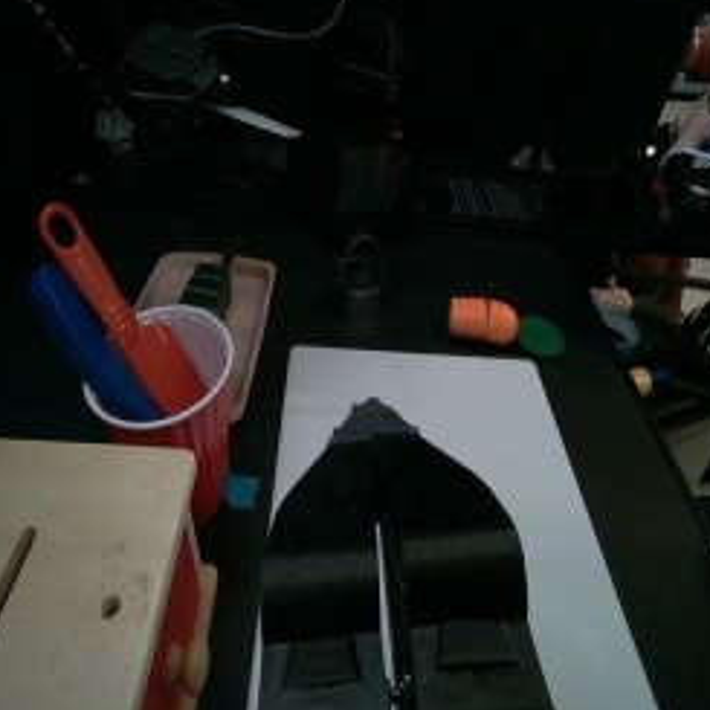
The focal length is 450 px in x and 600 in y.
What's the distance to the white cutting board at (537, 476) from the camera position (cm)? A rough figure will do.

approximately 39 centimeters

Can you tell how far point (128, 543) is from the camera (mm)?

approximately 223 millimeters

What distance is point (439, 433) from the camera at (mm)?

approximately 414 millimeters

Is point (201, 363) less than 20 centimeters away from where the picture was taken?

no

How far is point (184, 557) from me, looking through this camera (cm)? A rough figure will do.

approximately 26 centimeters

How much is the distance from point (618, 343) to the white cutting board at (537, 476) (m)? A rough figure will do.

approximately 0.49 meters

